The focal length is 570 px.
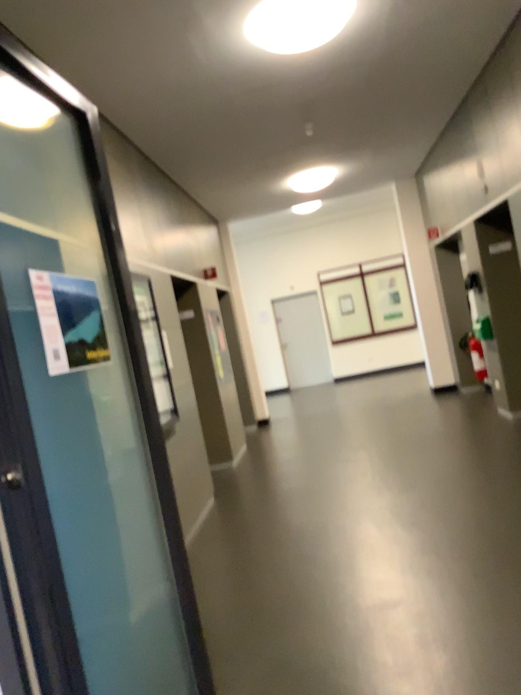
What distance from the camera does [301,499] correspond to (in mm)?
4590

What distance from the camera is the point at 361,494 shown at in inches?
174

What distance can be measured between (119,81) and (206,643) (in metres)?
3.23

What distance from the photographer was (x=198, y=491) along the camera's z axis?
181 inches

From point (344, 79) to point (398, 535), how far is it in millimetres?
3185

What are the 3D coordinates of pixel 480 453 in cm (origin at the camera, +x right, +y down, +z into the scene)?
(185, 91, 484)

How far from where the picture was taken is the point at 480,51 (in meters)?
4.14

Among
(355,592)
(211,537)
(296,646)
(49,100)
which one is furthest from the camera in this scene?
(211,537)

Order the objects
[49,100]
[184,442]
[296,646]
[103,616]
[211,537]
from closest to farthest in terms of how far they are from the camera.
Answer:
[103,616]
[49,100]
[296,646]
[211,537]
[184,442]

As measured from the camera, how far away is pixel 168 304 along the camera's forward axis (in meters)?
4.76

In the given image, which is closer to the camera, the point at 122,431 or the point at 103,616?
the point at 103,616

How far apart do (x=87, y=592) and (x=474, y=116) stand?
4864 mm

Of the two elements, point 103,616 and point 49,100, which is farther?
point 49,100

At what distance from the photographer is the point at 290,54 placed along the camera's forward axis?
3.60 metres

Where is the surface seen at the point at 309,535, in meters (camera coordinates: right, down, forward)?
(0.32, 1.26, 3.82)

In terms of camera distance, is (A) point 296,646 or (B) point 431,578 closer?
(A) point 296,646

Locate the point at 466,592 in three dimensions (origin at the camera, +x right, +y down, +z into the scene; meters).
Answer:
(0.98, 1.17, 2.73)

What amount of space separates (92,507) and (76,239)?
855 mm

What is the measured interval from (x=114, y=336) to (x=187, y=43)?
2067 millimetres

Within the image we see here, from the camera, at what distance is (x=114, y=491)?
75.9 inches

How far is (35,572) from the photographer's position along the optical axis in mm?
1310

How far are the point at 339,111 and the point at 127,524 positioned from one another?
3981 mm

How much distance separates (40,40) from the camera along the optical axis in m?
2.94
